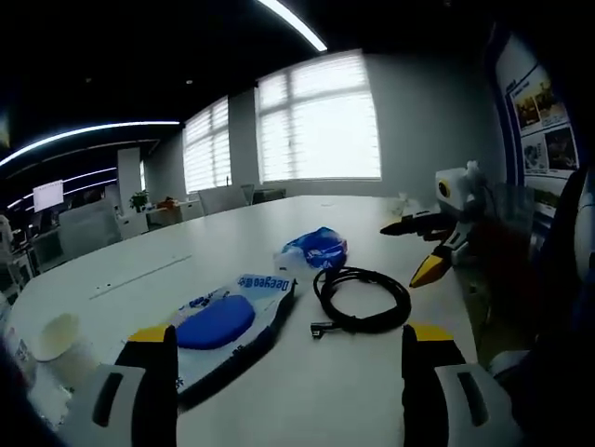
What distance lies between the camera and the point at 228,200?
1.529 m

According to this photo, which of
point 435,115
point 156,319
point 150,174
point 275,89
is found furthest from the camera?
point 150,174

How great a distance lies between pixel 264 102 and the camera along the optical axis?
246.7 centimetres

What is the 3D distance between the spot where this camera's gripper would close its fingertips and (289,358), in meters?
0.076

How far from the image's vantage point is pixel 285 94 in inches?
88.38

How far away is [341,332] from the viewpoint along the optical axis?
191 millimetres

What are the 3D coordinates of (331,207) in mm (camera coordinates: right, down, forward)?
(209, -163, 1057)

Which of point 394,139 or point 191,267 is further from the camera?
point 394,139

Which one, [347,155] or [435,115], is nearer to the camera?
[435,115]

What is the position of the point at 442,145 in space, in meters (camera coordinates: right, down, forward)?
(1.527, -0.935, 1.422)

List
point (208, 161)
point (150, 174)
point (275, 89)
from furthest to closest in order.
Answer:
1. point (150, 174)
2. point (208, 161)
3. point (275, 89)

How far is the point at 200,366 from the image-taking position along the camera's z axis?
130 millimetres

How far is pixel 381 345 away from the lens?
0.536 feet

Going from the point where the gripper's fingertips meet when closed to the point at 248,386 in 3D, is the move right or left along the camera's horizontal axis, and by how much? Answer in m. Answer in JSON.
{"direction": "left", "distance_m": 0.036}

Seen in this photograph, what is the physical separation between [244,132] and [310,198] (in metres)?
2.032

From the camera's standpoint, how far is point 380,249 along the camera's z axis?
1.364ft

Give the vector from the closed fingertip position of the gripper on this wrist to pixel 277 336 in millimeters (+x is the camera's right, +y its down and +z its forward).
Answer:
(-14, 57, 70)

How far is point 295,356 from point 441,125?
2314 mm

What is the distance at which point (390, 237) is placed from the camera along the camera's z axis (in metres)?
0.484

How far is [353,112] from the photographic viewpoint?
1872 millimetres

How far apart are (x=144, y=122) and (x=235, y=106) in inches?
81.14

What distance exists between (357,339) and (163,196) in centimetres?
623.6

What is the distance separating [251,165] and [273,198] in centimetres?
82.9

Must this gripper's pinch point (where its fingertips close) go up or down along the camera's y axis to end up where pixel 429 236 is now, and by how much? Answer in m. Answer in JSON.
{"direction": "up", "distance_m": 0.052}

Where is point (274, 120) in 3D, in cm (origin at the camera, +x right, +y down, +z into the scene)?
(-26.6, -167.0, 246.8)

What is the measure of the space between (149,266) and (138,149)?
6190 millimetres

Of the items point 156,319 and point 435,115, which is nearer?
point 156,319
